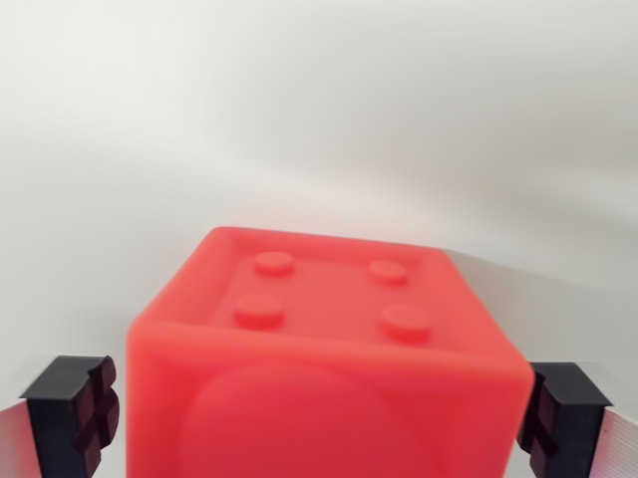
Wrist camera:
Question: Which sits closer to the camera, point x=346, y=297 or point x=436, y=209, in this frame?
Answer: I'd say point x=346, y=297.

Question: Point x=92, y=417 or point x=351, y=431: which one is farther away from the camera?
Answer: Point x=92, y=417 is more distant.

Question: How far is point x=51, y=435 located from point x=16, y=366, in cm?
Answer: Around 4.6 cm.

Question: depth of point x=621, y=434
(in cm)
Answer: Approximately 8.3 cm.

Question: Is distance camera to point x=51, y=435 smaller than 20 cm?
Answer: Yes

